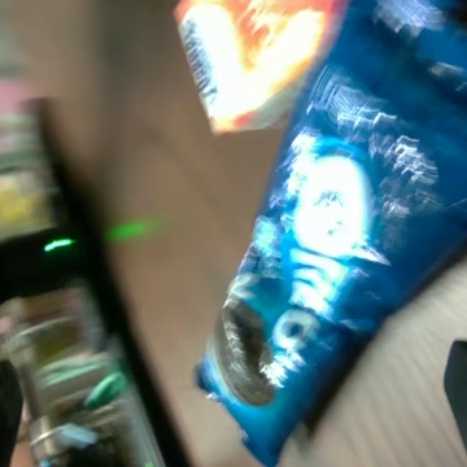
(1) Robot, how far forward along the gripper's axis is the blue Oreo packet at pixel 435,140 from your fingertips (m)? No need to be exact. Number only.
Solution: 0.02
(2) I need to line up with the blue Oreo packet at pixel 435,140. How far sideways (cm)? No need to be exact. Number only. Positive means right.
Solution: 5
